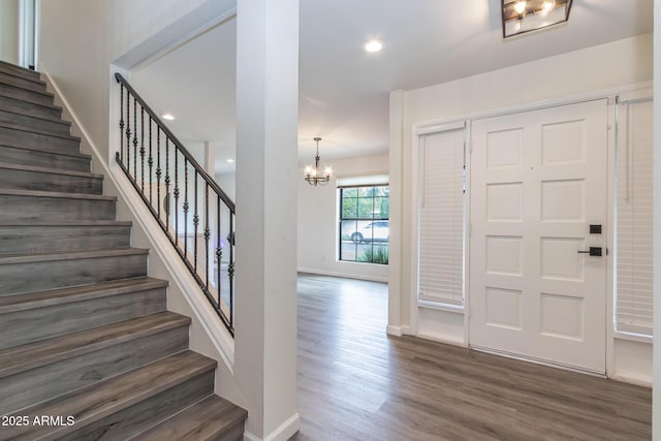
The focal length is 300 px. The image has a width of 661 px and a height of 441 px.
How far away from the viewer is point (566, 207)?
251 centimetres

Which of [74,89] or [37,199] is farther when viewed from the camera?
[74,89]

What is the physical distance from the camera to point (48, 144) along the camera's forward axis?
2.51 m

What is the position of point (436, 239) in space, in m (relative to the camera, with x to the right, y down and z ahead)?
(1.09, 0.19, 3.10)

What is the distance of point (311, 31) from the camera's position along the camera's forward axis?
223 cm

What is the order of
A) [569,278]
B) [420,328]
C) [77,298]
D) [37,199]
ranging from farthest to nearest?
[420,328]
[569,278]
[37,199]
[77,298]

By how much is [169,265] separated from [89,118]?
1.78 metres

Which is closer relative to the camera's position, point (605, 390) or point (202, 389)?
point (202, 389)

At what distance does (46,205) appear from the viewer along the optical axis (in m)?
1.98

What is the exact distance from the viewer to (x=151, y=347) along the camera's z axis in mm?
1615

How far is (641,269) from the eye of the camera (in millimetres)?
2219

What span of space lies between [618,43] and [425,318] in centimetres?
280

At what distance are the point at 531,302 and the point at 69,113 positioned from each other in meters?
4.54

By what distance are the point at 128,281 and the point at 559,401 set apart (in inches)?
116

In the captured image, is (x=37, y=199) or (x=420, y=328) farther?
(x=420, y=328)

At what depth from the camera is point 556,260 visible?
255 centimetres

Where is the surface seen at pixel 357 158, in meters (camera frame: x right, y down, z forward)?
(0.60, -1.36, 6.62)

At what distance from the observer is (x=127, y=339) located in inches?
59.1

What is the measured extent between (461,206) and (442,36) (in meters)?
1.49

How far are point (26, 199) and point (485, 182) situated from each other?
11.5ft

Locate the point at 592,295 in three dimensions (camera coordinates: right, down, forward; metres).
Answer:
(2.08, 0.60, 2.39)

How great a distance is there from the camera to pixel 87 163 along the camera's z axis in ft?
8.60

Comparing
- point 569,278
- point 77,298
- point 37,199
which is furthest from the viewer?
point 569,278
